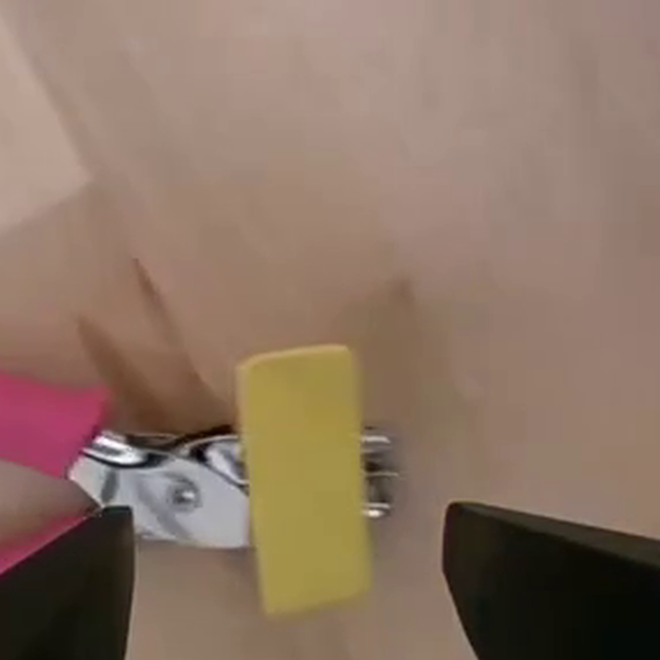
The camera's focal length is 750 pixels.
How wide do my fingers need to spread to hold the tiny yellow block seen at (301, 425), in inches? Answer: Probably around 0.8 in.
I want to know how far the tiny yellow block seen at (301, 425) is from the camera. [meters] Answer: I'd say 0.136 m.
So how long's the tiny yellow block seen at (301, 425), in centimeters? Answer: I'd put the tiny yellow block seen at (301, 425) at 5.0 cm.
